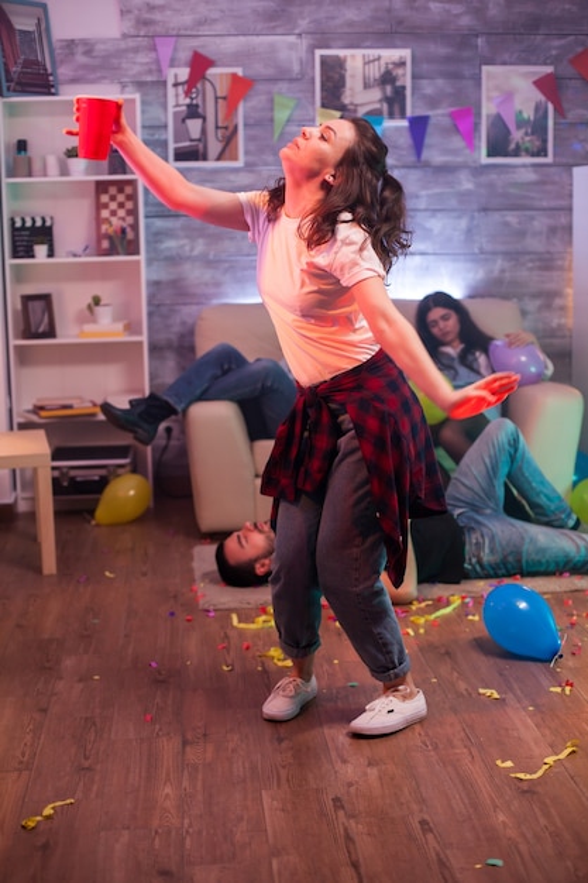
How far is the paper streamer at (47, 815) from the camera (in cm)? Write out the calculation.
Edges: (21, 829), (71, 797)
Physical span ≈ 11.1 cm
Span in pixels = √((71 - 21)² + (829 - 797)²) = 59 px
Focal length ≈ 1210 px
Distance = focal length · physical span / span in pixels = 1210 · 11.1 / 59 = 227.6 cm
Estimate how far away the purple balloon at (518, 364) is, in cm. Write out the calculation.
Edges: (490, 362), (546, 362)
Physical span ≈ 21.9 cm
Span in pixels = 546 - 490 = 56 px
Distance = focal length · physical span / span in pixels = 1210 · 21.9 / 56 = 473.2 cm
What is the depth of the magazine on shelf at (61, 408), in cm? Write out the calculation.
Edges: (31, 410), (99, 405)
Physical span ≈ 28.3 cm
Span in pixels = √((99 - 31)² + (410 - 405)²) = 68 px
Distance = focal length · physical span / span in pixels = 1210 · 28.3 / 68 = 503.6 cm
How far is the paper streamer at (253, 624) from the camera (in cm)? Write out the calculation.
Edges: (231, 623), (272, 616)
Physical span ≈ 12.2 cm
Span in pixels = √((272 - 231)² + (623 - 616)²) = 42 px
Distance = focal length · physical span / span in pixels = 1210 · 12.2 / 42 = 351.5 cm
